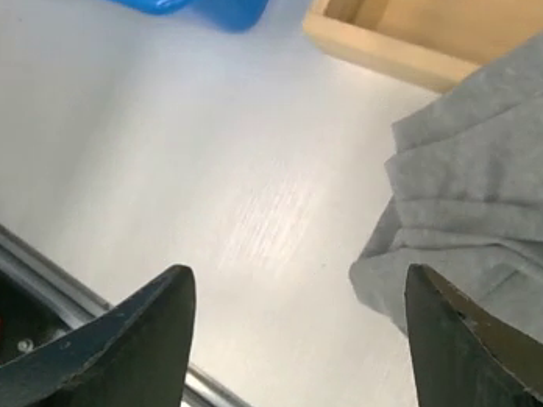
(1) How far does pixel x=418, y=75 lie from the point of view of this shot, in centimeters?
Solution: 43.9 cm.
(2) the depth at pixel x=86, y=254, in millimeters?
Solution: 590 mm.
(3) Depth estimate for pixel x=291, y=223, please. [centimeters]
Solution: 50.0 cm.
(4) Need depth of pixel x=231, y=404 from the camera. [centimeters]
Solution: 49.8 cm.
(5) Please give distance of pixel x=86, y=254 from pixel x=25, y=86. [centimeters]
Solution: 20.8 cm.
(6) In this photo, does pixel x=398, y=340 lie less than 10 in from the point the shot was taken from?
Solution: No.
